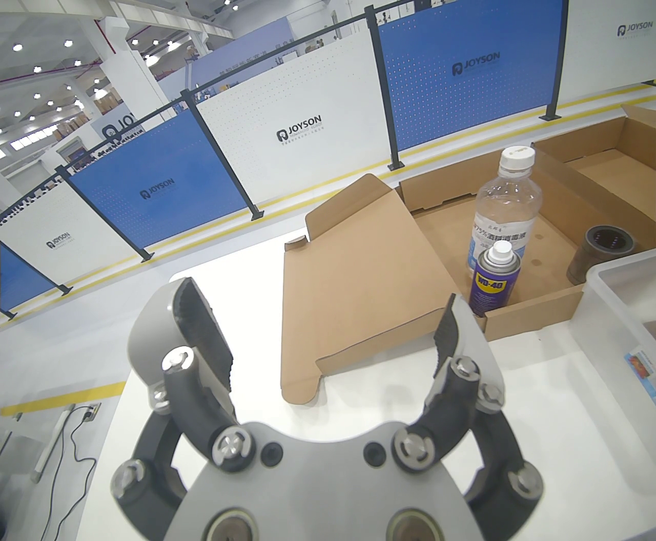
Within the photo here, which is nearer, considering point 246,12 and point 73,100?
point 246,12

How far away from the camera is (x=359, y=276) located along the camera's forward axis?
39.5 cm

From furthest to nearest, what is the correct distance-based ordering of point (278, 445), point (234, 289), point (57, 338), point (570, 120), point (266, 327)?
point (57, 338) > point (570, 120) > point (234, 289) > point (266, 327) > point (278, 445)

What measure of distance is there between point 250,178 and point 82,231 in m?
2.08

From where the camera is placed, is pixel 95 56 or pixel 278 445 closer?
pixel 278 445

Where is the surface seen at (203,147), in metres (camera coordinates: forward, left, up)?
(2.117, 1.046, 1.170)

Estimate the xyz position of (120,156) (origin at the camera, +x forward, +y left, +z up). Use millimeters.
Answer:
(2091, 1800, 1110)

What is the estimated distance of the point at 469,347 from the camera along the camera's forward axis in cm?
9.0

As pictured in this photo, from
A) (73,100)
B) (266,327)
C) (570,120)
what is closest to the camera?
(266,327)

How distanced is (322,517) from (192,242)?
296.8 centimetres

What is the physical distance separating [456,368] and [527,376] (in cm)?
27.7

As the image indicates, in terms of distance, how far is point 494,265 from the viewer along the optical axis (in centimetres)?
25.6

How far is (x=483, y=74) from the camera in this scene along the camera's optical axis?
186.2cm

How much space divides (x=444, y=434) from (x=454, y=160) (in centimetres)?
254.7

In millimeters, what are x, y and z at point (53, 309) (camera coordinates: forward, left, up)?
(2828, 3337, -361)

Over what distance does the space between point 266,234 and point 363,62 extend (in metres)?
1.55

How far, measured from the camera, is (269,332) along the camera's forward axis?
42.7 cm

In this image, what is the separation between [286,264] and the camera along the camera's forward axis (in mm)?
525

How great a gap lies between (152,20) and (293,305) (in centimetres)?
378.1

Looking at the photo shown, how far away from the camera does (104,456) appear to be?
36.7 centimetres

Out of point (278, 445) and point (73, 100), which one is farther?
point (73, 100)

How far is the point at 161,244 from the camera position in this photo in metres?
2.89

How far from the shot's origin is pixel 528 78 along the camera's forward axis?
1.88m
